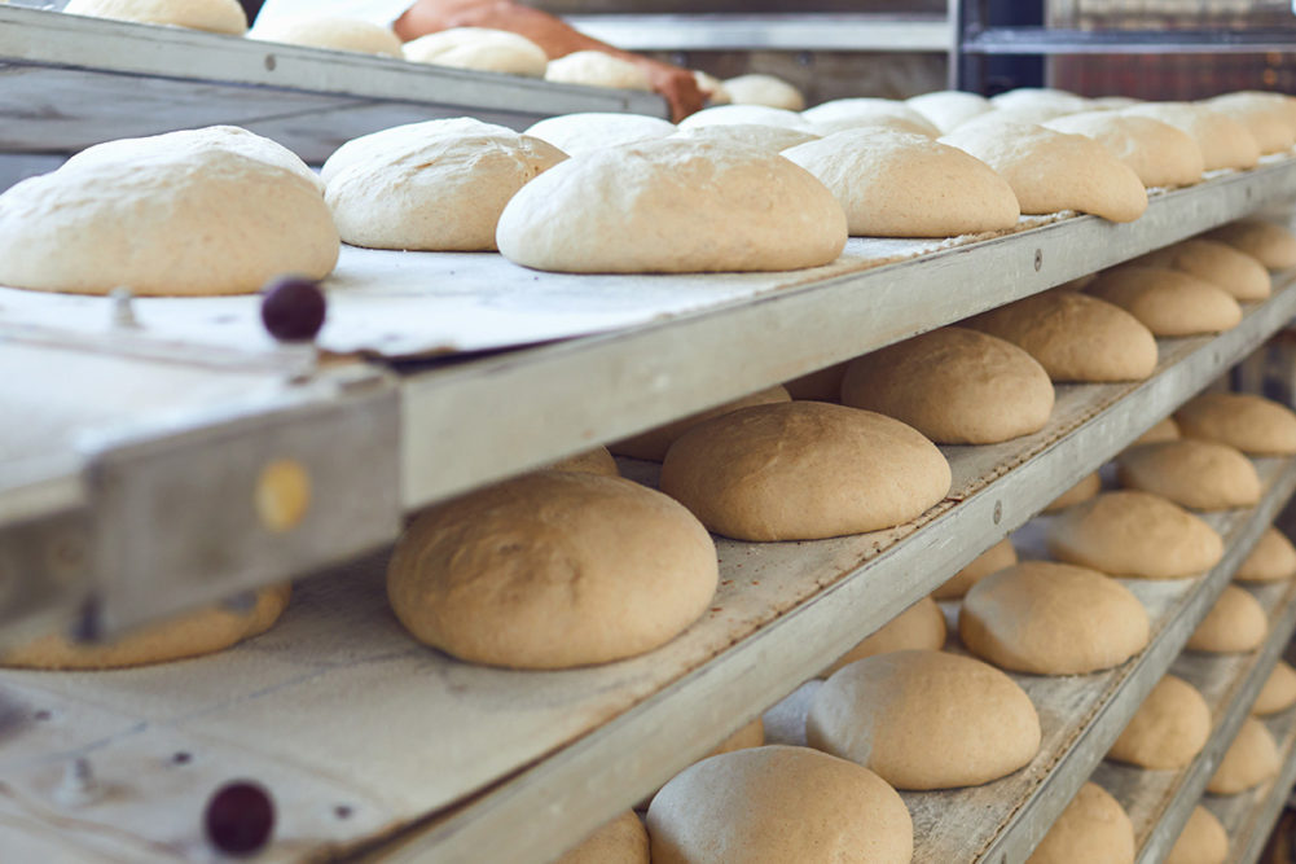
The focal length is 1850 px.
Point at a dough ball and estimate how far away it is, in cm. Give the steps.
Pixel: (673, 211)
Opposite edges: (501, 216), (842, 211)
Size in pixels = sqrt((842 - 501)^2 + (216 - 211)^2) = 341 px
Real size ≈ 22.0 cm
Depth = focal length * real size / size in pixels = 1850 * 22.0 / 341 = 119.4 cm
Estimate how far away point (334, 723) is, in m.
1.031
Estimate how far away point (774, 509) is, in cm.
131.8
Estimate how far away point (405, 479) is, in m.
0.856
